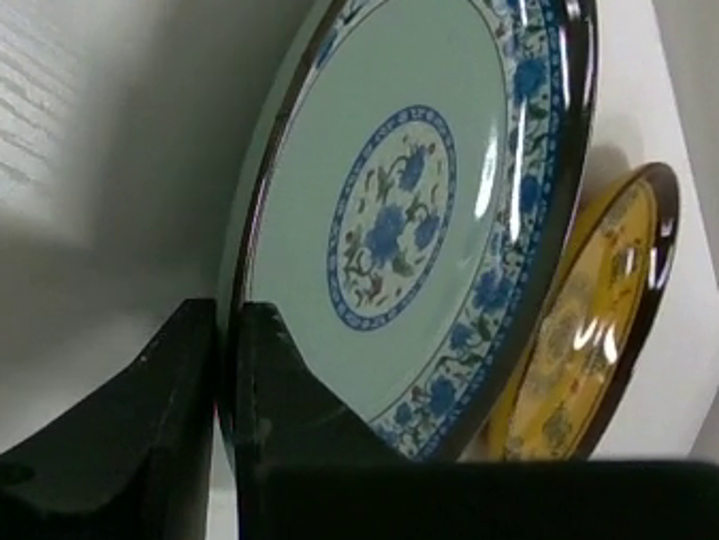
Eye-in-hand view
(1) Camera-wise, the amber-yellow plate located at (x=589, y=310) or the teal-and-white plate located at (x=419, y=171), which is closer?
Solution: teal-and-white plate
(2) what is distance between the spot at pixel (x=395, y=169) and the spot at pixel (x=109, y=28)
[inches] Number only.
Solution: 3.0
(3) What is the depth value of the spot at pixel (x=109, y=28)? [inches] Number only.
Solution: 4.9
(4) i need the depth for the spot at pixel (x=638, y=13)
[inches] Number only.
Solution: 12.0
(5) what is distance of the spot at pixel (x=493, y=199) to the camera
[inches] Number only.
Solution: 8.8
